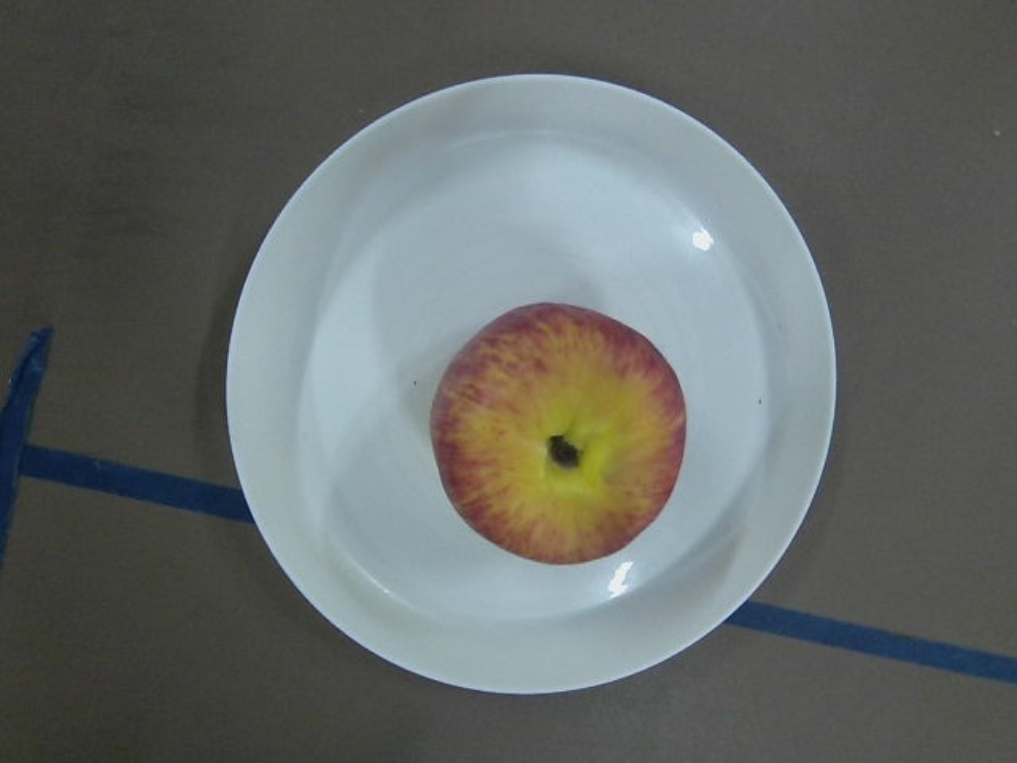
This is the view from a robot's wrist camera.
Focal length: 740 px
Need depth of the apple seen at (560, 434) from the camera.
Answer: 7 in or so.
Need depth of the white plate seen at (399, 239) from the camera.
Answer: 9 in or so.
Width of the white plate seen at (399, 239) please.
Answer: Around 7 in, I'd say.
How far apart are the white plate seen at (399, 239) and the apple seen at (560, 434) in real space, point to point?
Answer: Around 3 in.
